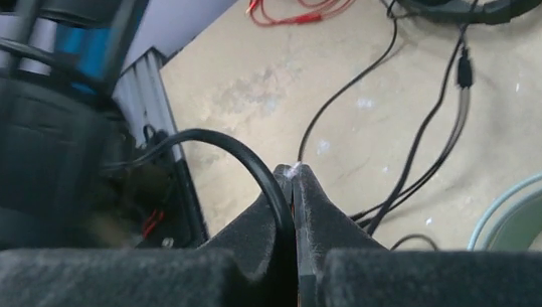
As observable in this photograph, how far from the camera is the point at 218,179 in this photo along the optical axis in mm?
586

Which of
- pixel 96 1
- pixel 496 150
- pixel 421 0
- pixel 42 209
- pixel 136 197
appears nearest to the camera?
pixel 42 209

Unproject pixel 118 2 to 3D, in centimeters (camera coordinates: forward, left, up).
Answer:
(17.8, 6.2, 6.1)

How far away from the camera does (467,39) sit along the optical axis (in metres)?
0.45

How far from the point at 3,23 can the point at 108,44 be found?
0.64 meters

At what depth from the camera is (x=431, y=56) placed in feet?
1.55

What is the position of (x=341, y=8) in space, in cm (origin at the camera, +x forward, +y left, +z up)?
(57.5, -9.5, 19.5)

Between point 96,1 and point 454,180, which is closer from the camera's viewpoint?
point 96,1

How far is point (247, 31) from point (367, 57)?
22.4cm

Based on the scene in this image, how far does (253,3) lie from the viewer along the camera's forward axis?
686mm

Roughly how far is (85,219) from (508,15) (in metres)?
0.44

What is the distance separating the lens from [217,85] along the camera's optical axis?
2.168ft

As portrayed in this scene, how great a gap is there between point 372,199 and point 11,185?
0.36 meters

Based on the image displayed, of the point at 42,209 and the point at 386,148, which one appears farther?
the point at 386,148

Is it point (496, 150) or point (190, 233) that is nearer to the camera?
point (496, 150)

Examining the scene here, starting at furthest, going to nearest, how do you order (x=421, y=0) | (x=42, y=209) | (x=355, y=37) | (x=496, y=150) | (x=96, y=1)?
(x=355, y=37), (x=421, y=0), (x=496, y=150), (x=96, y=1), (x=42, y=209)

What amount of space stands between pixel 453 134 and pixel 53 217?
1.247 feet

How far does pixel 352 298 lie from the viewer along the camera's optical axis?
33mm

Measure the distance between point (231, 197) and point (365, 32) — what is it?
0.879 ft

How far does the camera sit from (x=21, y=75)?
137mm

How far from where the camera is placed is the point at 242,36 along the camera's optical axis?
67.2cm

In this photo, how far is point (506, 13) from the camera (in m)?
0.42

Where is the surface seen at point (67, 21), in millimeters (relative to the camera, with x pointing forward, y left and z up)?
(163, 75, 49)
